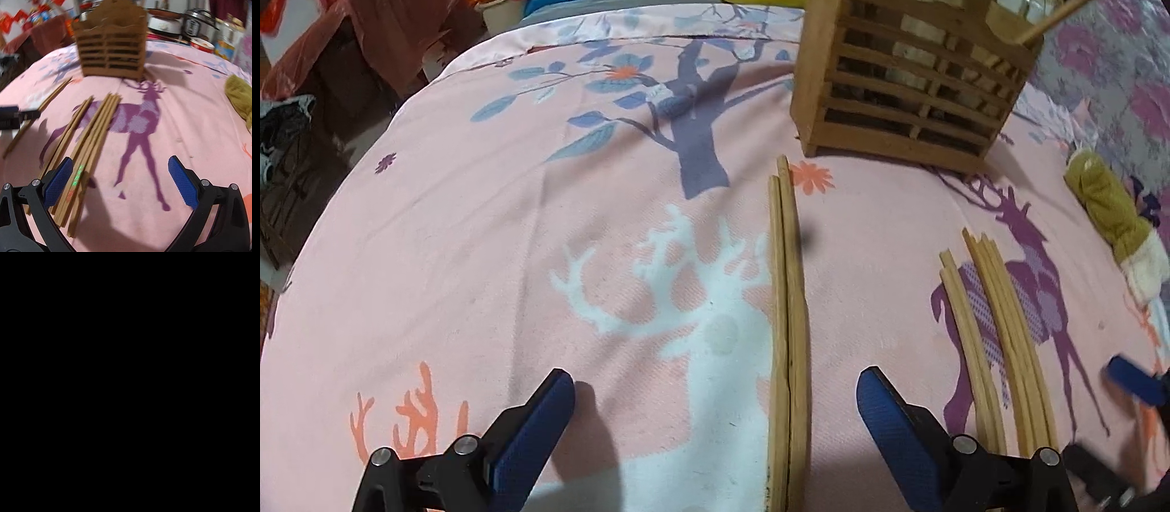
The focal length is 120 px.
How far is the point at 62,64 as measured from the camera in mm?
315

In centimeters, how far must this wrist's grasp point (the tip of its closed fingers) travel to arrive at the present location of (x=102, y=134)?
4.2

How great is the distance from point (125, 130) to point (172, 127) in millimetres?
65

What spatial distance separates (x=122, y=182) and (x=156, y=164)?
0.04 m

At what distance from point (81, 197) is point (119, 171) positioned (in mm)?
52

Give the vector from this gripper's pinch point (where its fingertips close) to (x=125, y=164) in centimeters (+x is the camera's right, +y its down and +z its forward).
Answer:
(0.4, 1.0, 0.2)

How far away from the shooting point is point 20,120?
0.11m

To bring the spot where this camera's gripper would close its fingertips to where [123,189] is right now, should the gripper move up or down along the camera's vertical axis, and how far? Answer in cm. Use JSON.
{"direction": "down", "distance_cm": 3.4}

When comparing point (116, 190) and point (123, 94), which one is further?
point (123, 94)

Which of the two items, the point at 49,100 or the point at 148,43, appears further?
the point at 148,43

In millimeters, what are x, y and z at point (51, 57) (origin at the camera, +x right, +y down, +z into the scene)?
(-348, -324, 413)

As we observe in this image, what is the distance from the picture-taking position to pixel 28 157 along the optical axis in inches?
5.13

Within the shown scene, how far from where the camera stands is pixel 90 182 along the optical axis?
0.12 meters

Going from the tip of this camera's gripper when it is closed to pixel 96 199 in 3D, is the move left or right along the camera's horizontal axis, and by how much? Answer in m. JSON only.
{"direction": "left", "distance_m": 0.026}

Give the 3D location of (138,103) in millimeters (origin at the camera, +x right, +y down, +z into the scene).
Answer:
(20, -35, 189)

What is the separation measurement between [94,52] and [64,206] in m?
0.27

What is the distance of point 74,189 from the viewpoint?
109 mm

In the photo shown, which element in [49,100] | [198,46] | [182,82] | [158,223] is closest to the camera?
[158,223]

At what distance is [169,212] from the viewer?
0.312 feet

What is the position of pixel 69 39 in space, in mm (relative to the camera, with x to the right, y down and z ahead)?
(-979, -1508, 1509)

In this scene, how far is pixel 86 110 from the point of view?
0.601 feet

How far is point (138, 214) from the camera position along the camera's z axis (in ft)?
0.32

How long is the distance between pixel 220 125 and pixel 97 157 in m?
0.20

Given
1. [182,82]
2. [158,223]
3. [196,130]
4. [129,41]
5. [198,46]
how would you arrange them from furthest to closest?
[198,46] > [182,82] > [129,41] > [196,130] > [158,223]

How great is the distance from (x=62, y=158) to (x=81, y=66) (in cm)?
20.9

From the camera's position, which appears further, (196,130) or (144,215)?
(196,130)

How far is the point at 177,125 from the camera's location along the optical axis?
159mm
